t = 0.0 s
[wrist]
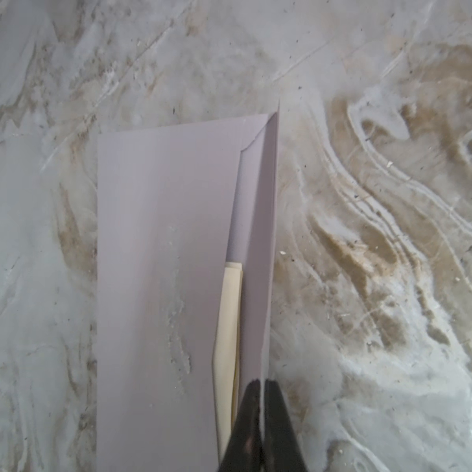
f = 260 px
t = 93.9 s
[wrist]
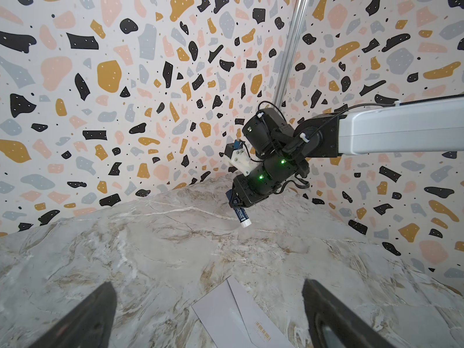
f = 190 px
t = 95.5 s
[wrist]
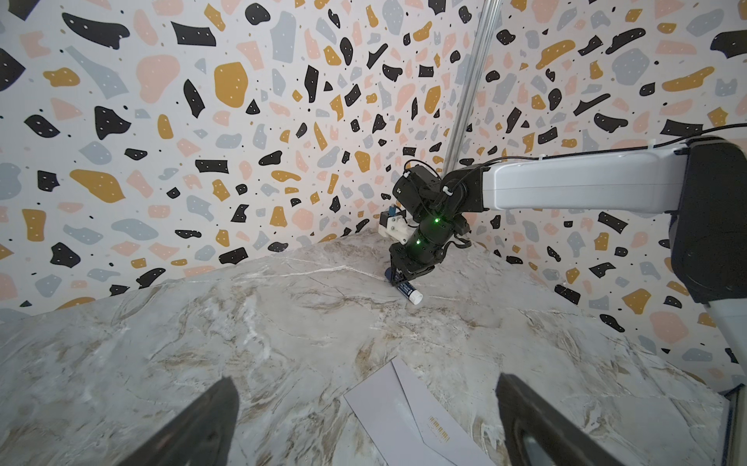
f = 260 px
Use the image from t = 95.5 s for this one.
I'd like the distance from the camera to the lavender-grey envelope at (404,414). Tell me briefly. Looks like 365 mm.
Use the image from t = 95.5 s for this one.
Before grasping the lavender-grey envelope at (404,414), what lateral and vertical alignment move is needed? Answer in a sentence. Translate 54 mm to the right and 273 mm down.
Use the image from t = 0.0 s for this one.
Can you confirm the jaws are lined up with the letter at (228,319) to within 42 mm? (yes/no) Yes
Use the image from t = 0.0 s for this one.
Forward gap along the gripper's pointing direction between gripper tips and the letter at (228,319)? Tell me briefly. Close to 49 mm.
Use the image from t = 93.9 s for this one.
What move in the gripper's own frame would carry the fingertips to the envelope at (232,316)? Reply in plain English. Roughly 45 mm to the right, 290 mm down and 164 mm forward.
